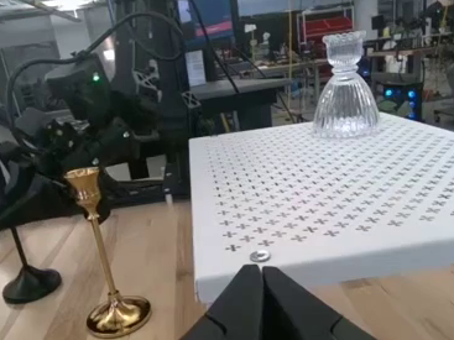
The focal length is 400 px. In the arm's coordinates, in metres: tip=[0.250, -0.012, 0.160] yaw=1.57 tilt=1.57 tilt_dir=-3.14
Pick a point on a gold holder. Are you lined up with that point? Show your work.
Gold holder: pixel (119, 315)
Going straight down, the gripper lands: below the image
Error right in the image ≈ -0.143 m
Error up in the image ≈ 0.254 m
Image right, in the arm's axes = (cos(yaw), sin(yaw)) = (cos(1.57), sin(1.57)) = (0.001, 1.000)
Image up, in the arm's axes = (-sin(yaw), cos(yaw)) = (-1.000, 0.001)
Move = error right · image right + error up · image up = -0.143 · (0.001, 1.000) + 0.254 · (-1.000, 0.001) = (-0.254, -0.143) m
New position = tip + move = (0.250, -0.012) + (-0.254, -0.143) = (-0.004, -0.155) m
Length of the move = √((-0.254)² + (-0.143)²) = 0.291 m
Lined up (within 0.02 m)? 0.291 ≥ 0.02, so no
